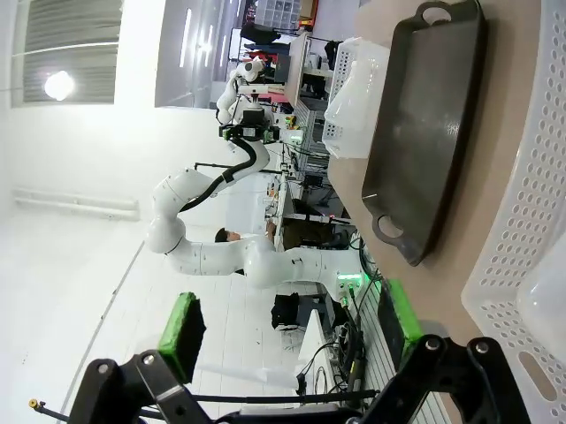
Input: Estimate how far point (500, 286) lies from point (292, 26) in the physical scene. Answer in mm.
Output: 6867 millimetres
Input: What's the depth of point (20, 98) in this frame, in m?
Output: 3.288 metres
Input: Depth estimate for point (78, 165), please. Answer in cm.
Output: 396.3 centimetres
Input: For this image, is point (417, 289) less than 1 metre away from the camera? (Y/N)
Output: Y
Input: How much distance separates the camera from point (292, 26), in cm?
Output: 575.9 centimetres
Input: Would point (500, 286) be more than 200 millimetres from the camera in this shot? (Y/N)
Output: Y
